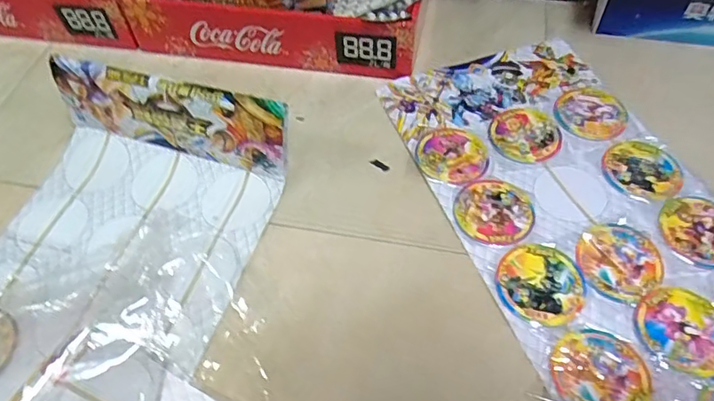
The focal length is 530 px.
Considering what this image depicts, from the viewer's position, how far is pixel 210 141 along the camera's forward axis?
692mm

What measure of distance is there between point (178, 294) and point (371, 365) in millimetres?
220

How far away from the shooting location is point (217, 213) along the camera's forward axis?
68.4cm

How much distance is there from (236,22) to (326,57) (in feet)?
0.465

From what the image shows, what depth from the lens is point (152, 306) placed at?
21.24 inches

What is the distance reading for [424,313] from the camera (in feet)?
1.963

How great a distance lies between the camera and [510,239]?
63.8 centimetres

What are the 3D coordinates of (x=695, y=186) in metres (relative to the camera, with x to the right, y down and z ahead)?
(0.431, -0.018, 0.677)

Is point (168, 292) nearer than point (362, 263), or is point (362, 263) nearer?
point (168, 292)

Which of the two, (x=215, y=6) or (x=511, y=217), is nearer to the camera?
(x=511, y=217)

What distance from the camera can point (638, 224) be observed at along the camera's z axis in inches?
25.33

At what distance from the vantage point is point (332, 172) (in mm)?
722

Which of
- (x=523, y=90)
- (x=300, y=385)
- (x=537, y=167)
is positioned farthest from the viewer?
(x=523, y=90)

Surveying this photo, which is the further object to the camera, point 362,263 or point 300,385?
point 362,263

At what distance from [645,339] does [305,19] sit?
0.589 metres

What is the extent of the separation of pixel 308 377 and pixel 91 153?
0.448 m

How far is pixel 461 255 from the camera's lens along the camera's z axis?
24.96 inches

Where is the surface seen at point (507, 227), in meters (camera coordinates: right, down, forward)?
(0.183, 0.033, 0.646)

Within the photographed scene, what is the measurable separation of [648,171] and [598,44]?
0.302 m

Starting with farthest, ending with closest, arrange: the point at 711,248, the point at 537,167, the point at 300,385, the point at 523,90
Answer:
1. the point at 523,90
2. the point at 537,167
3. the point at 711,248
4. the point at 300,385

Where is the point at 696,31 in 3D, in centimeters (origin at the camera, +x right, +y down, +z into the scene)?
(52.7, -26.3, 82.7)

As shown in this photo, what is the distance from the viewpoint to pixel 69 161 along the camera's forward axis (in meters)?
0.742

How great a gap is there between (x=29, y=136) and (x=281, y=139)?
40.6cm
